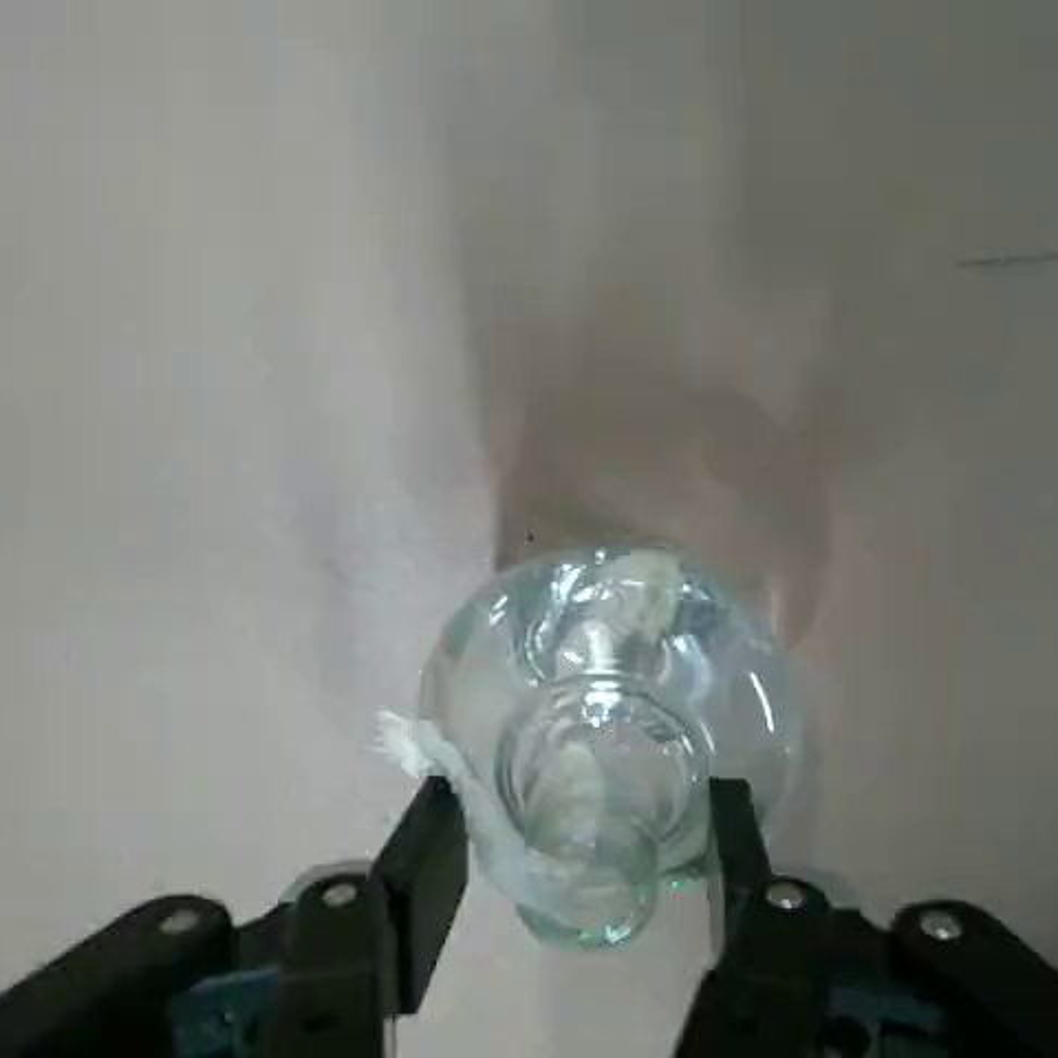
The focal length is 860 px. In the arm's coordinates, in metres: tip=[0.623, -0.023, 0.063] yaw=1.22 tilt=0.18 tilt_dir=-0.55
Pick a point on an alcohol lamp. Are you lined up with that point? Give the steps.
Alcohol lamp: pixel (602, 741)
Where the gripper would land: (589, 818)
Gap right in the image ≈ 0.003 m
Gap up in the image ≈ 0.013 m
Image right, in the arm's axes = (cos(yaw), sin(yaw)) = (cos(1.22), sin(1.22)) = (0.344, 0.939)
Image up, in the arm's axes = (-sin(yaw), cos(yaw)) = (-0.939, 0.344)
Move = gap right × image right + gap up × image up = 0.003 × (0.344, 0.939) + 0.013 × (-0.939, 0.344) = (-0.011, 0.007) m
Goal = tip + move = (0.623, -0.023) + (-0.011, 0.007) = (0.612, -0.016) m
Length of the move = √((-0.011)² + 0.007²) = 0.013 m
Lined up (within 0.02 m)? 0.013 < 0.02, so yes
